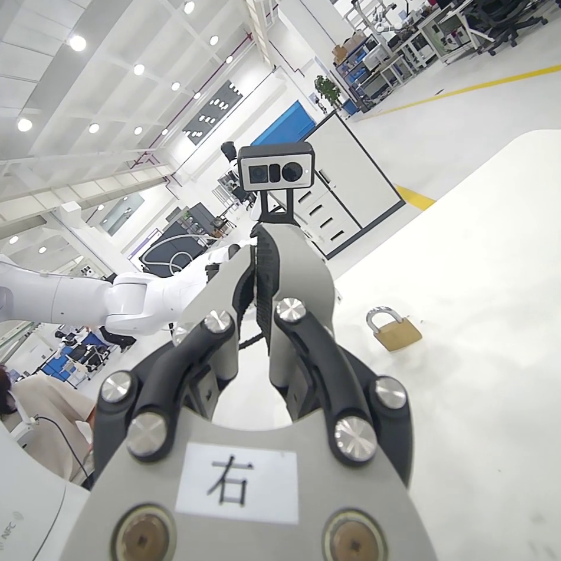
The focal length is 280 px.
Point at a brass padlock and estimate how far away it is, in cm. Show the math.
Location: (400, 332)
Edge pixels: (379, 341), (402, 317)
Size in the image = sqrt((402 - 379)**2 + (341 - 317)**2) = 33 px
Real size ~ 4.2 cm
Distance from the camera = focal length * real size / size in the image = 280 * 4.2 / 33 = 35.6 cm
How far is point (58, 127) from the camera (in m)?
4.450
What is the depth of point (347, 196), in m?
2.361
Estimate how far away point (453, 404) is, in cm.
24.8
